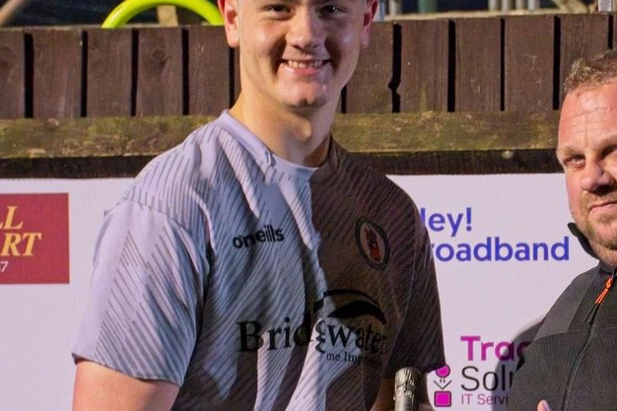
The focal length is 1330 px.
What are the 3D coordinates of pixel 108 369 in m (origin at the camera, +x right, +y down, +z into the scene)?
(-0.45, 0.37, 3.03)

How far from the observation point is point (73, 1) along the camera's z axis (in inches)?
422

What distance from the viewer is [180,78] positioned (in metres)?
4.72

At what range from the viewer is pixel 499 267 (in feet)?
14.5

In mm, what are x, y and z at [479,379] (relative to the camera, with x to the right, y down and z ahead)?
(571, 584, 4421)

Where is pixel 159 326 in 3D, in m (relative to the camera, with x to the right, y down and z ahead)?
(-0.34, 0.27, 3.04)

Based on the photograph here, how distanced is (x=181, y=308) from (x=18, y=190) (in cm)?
179

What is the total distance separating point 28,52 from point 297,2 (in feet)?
6.12

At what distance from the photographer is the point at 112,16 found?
5.28 metres

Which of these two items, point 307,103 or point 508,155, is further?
point 508,155

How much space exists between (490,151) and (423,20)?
545 millimetres

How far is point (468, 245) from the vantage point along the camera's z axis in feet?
14.6

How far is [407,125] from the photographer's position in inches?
178

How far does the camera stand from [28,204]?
469 cm

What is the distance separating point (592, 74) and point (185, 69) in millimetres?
1763

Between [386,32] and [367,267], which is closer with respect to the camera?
[367,267]

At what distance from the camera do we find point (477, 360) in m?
4.43

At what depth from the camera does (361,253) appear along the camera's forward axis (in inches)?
134

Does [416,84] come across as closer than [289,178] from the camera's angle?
No

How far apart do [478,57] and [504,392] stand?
1.15 m

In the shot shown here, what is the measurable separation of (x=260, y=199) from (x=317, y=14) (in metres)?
0.46
